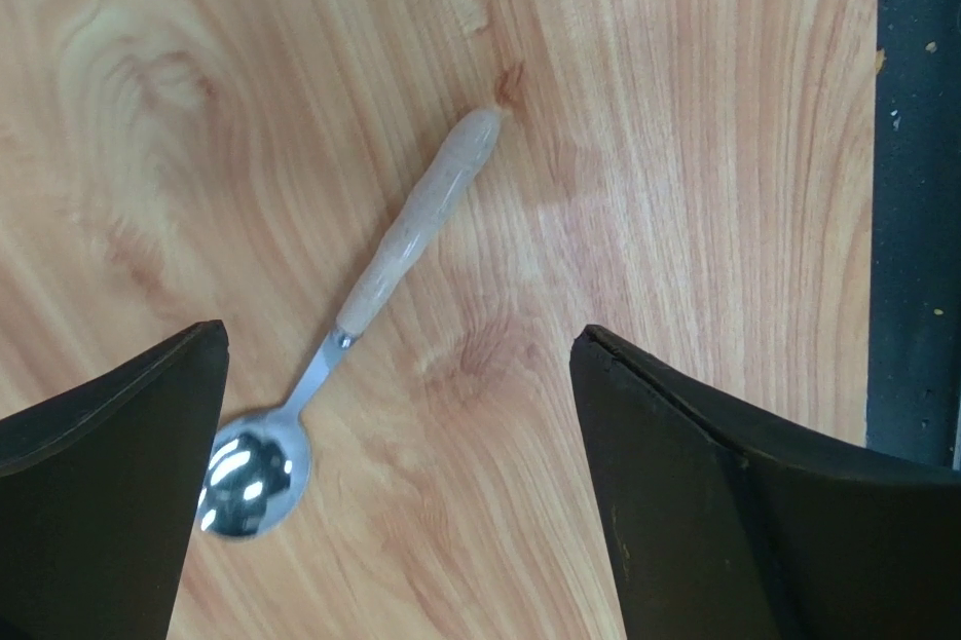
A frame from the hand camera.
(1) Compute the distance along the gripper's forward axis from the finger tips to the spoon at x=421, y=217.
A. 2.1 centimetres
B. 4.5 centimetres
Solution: B
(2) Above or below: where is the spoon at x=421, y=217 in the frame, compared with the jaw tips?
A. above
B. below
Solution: A
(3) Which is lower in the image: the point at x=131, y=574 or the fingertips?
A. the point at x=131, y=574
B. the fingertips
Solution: A
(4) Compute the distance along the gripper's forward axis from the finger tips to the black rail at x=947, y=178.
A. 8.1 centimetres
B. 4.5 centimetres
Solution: B
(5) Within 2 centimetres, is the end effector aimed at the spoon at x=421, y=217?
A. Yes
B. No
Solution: A
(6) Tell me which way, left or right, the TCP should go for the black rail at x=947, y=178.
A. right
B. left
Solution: A
